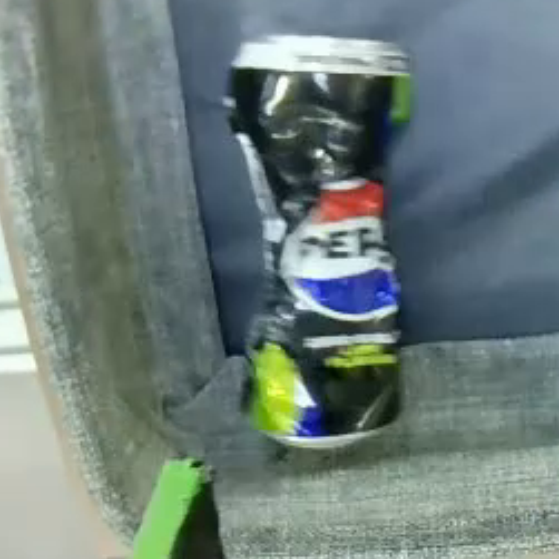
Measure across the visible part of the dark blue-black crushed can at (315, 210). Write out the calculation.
True span ≈ 13.4 cm
Endpoints: (306, 446), (322, 36)
Apparent span = √((322 − 306)² + (446 − 36)²) = 410 px
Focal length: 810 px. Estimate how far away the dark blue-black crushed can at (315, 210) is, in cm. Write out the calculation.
Distance = focal length × true span / apparent span = 810 × 13.4 / 410 = 26.5 cm
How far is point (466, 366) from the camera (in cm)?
30.8
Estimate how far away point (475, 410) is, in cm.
30.1
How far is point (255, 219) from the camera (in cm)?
29.4
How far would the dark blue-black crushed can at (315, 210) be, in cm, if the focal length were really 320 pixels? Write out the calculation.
Distance = focal length × true span / apparent span = 320 × 13.4 / 410 = 10.5 cm
